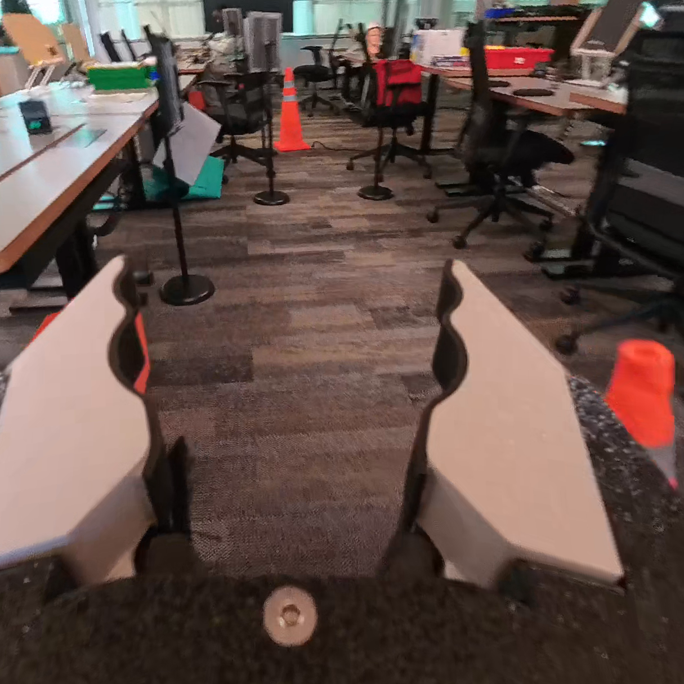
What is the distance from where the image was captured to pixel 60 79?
2.079 metres

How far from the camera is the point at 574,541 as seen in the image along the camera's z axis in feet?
0.224

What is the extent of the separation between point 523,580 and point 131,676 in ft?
0.156

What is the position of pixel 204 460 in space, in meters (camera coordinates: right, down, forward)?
(-0.400, 0.324, 1.275)

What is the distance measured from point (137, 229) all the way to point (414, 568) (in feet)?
9.356

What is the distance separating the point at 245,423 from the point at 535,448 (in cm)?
137.8

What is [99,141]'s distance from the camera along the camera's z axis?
3.838 ft

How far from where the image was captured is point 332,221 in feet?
9.017

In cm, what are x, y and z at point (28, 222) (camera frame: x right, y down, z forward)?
(-53.0, -20.4, 68.5)

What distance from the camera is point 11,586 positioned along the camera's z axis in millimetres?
54

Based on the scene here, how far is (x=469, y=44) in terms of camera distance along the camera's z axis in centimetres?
212.4

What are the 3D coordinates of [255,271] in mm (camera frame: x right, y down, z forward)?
(-448, -367, 2194)

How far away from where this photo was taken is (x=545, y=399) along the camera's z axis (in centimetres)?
8.9

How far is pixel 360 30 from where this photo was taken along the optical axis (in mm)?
3109

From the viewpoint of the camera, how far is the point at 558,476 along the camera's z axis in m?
0.076
